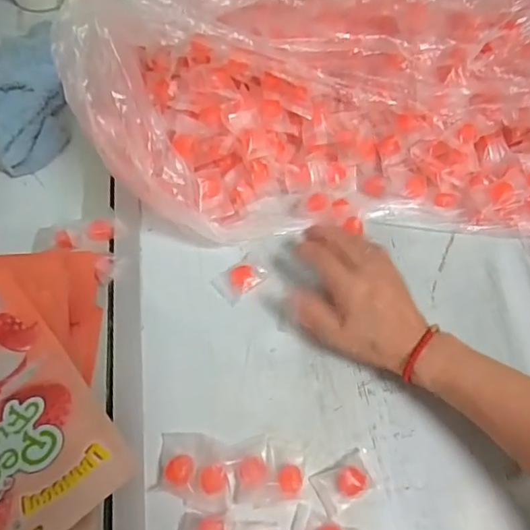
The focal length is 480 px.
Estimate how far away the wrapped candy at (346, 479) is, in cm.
37.2
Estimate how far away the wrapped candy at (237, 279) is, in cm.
44.8
